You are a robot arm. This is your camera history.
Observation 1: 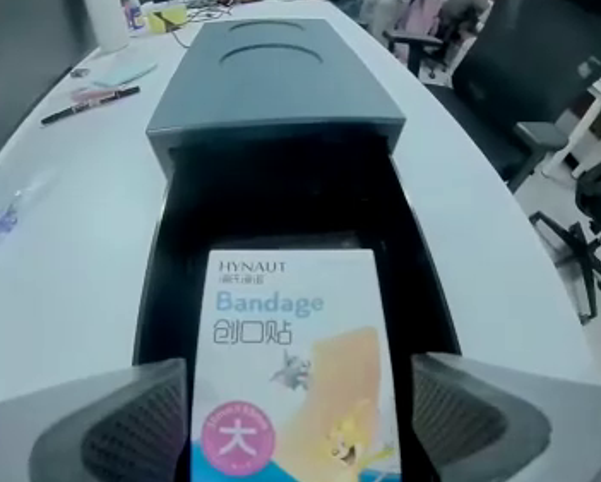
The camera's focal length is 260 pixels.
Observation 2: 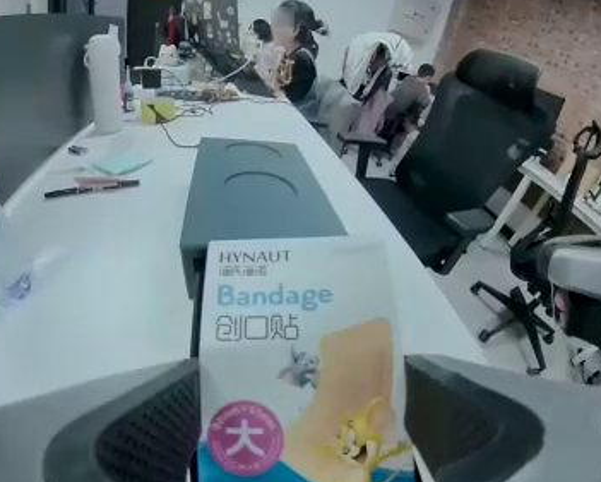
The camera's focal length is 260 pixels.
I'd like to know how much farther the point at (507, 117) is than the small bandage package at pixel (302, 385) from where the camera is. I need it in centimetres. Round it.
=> 63
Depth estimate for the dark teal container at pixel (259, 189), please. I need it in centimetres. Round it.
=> 27
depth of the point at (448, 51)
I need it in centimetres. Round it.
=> 274
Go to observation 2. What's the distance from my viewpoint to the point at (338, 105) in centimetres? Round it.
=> 126
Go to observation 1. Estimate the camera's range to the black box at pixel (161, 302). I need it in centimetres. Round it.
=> 11
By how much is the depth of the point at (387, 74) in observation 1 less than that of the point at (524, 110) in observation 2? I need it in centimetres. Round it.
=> 33
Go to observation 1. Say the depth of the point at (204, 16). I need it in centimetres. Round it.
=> 49
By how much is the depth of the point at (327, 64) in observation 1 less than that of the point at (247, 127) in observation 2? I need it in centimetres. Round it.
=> 45
